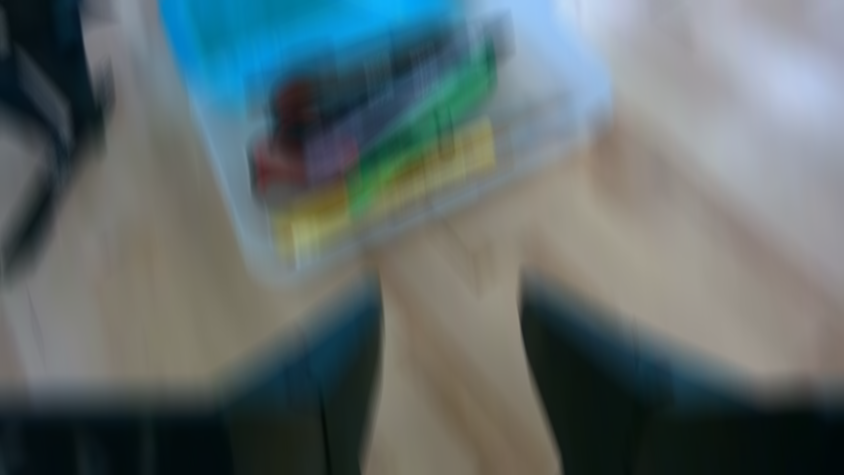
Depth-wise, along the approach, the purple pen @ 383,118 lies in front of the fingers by 17 cm.
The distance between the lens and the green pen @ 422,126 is 25 cm.
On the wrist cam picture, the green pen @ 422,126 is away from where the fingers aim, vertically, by 3 cm up.
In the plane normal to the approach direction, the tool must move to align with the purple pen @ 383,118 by 3 cm to the left and 3 cm up.
